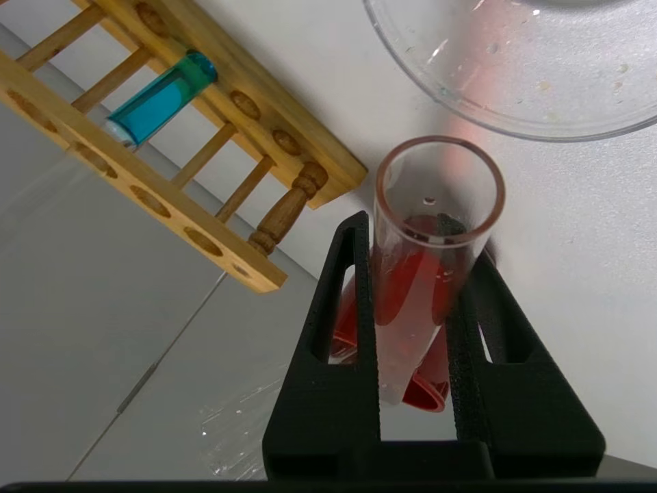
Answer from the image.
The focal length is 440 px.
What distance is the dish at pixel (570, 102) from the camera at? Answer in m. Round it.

Around 0.12 m.

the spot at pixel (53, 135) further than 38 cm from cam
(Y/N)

N

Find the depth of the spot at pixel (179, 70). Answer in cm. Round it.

Estimated at 22 cm.

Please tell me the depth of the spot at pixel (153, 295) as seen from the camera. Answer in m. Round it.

0.40 m, roughly.

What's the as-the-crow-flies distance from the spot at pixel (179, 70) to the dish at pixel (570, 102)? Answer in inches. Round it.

Looks like 7 in.

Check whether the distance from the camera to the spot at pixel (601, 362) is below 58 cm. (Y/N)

Y

